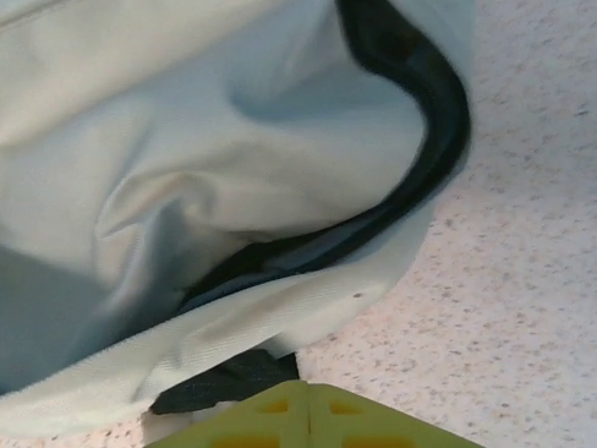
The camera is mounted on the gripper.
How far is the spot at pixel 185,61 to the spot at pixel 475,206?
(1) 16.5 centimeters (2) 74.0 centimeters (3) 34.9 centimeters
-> 1
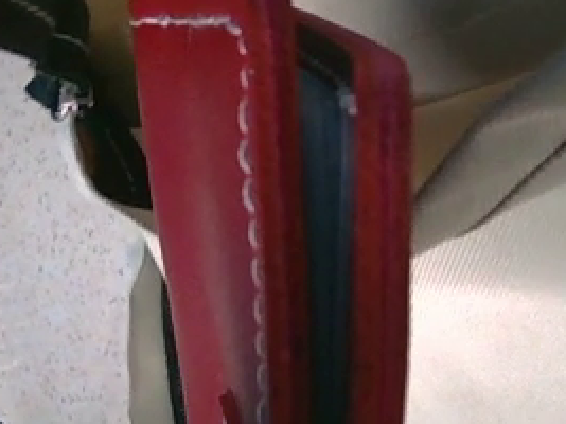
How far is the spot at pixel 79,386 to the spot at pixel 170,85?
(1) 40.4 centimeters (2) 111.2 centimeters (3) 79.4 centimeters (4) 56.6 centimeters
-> 1
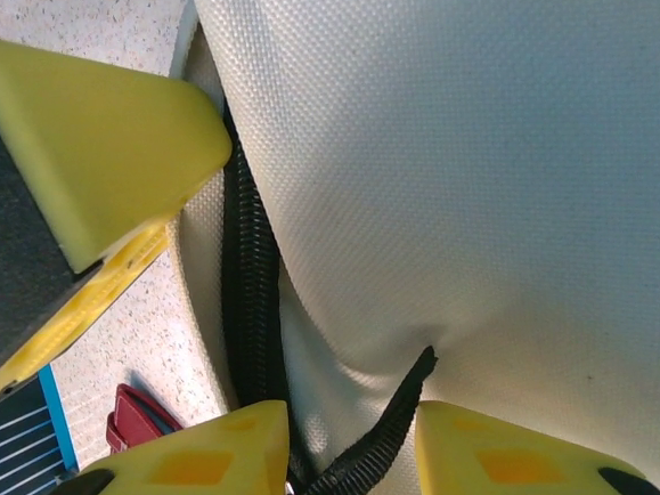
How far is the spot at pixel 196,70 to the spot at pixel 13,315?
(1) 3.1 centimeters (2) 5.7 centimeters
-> 2
